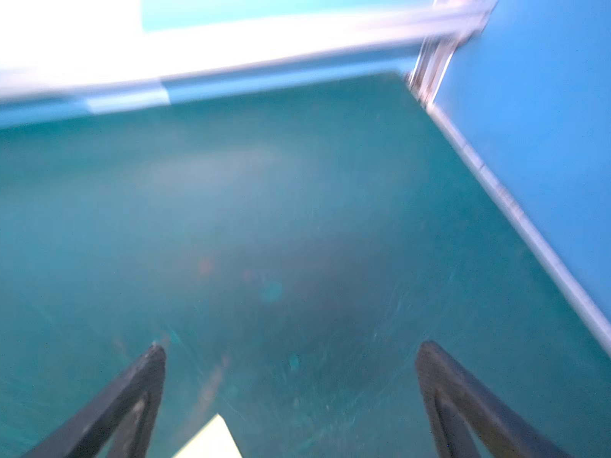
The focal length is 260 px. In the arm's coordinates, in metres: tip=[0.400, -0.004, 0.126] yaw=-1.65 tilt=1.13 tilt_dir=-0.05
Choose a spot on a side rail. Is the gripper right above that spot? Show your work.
Side rail: pixel (535, 233)
Going straight down, the gripper lands at: (290, 394)
Error right in the picture ≈ 0.240 m
Error up in the picture ≈ 0.119 m
Picture right, in the arm's axes = (cos(yaw), sin(yaw)) = (cos(-1.65), sin(-1.65)) = (-0.079, -0.997)
Picture up, in the arm's axes = (-sin(yaw), cos(yaw)) = (0.997, -0.079)
Move = error right * picture right + error up * picture up = 0.240 * (-0.079, -0.997) + 0.119 * (0.997, -0.079) = (0.100, -0.249) m
Target = tip + move = (0.400, -0.004) + (0.100, -0.249) = (0.500, -0.253) m
Length of the move = sqrt(0.100^2 + (-0.249)^2) = 0.268 m
Lined up (within 0.02 m)? 0.268 >= 0.02, so no
